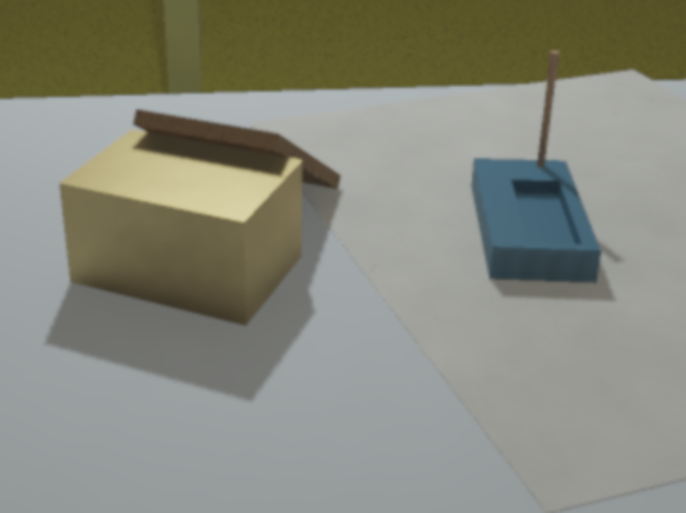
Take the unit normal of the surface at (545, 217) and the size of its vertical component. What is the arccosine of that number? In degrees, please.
About 0 degrees.
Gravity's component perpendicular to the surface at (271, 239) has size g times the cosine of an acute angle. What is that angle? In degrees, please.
About 90 degrees.
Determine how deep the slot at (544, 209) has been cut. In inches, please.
About 0.3 in.
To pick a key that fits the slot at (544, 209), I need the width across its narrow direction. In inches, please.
About 1.0 in.
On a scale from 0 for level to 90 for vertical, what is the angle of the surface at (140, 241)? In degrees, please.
About 90 degrees.
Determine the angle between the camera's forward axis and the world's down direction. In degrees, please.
About 59 degrees.
